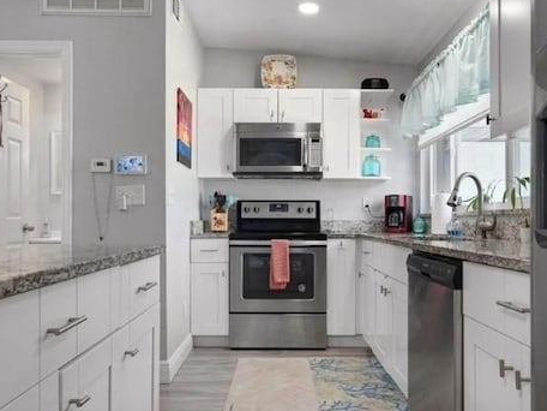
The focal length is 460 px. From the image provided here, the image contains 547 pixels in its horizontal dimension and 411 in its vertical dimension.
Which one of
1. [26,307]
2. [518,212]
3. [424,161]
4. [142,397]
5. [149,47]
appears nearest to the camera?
[26,307]

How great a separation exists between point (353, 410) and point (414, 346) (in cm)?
61

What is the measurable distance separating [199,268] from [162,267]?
0.72m

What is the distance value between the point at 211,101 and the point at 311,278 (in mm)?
1750

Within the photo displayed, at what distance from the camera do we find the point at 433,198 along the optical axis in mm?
3422

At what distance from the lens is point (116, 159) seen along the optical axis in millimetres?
2948

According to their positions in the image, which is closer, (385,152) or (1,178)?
(1,178)

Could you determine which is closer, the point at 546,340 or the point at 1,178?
the point at 546,340

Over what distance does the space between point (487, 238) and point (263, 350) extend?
6.20 feet

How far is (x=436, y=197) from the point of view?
3363 mm

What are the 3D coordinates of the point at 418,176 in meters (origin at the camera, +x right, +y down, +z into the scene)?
(1.39, -0.28, 4.38)

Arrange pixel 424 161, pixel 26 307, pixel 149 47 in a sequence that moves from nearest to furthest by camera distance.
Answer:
1. pixel 26 307
2. pixel 149 47
3. pixel 424 161

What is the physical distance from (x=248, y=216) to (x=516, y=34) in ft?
8.96

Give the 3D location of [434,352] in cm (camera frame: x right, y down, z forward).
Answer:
(65, 60, 184)

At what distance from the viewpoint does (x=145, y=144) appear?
2950mm

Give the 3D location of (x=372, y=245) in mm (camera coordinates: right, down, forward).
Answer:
(718, 292, 3306)

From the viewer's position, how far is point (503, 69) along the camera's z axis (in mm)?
1999

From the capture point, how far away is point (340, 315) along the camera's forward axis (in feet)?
12.2

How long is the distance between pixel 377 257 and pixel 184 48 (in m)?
2.12

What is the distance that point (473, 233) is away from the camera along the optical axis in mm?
2981

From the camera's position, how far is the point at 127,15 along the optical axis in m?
2.96

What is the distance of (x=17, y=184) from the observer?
360cm

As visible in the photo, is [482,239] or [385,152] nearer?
[482,239]
